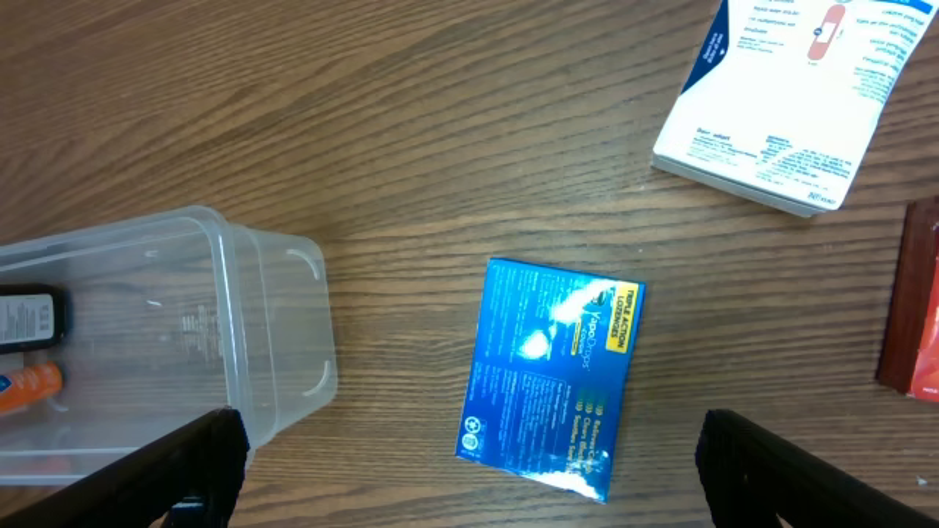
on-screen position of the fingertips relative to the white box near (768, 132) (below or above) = Below.
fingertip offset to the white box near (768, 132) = 13.1 centimeters to the right, 3.7 centimeters up, 14.0 centimeters forward.
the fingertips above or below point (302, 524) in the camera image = Above.
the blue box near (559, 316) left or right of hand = Right.
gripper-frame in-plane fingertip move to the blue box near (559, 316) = 4.7 centimeters to the right, 5.5 centimeters down.
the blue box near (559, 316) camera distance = 24.3 centimeters.
